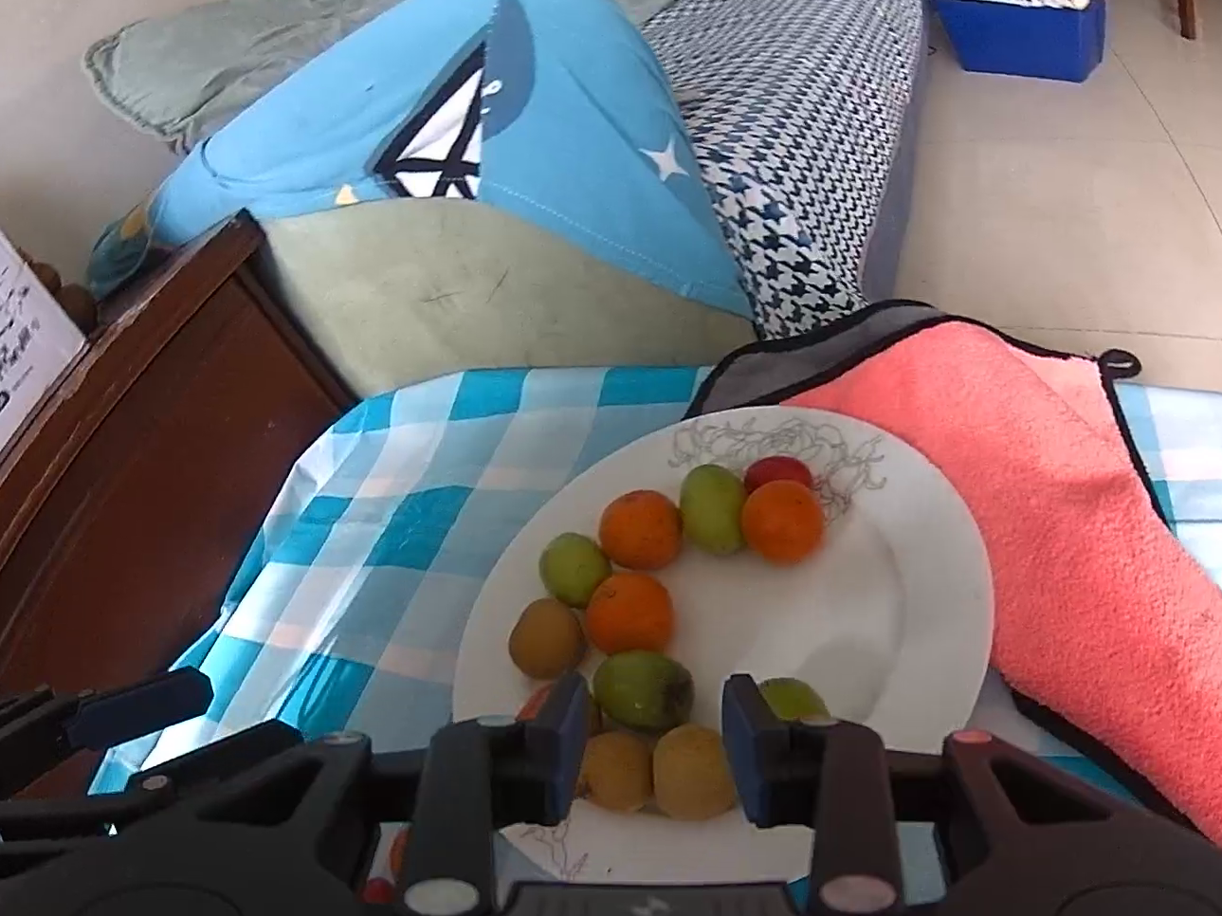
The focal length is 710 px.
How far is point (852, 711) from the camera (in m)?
0.21
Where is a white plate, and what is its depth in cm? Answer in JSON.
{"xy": [882, 620], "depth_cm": 22.6}
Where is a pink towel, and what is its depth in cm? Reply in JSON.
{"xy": [1113, 629], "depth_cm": 17.2}
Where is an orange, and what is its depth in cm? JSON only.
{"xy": [781, 513], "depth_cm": 24.5}
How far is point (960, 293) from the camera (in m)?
0.82
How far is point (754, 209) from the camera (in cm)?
39.6
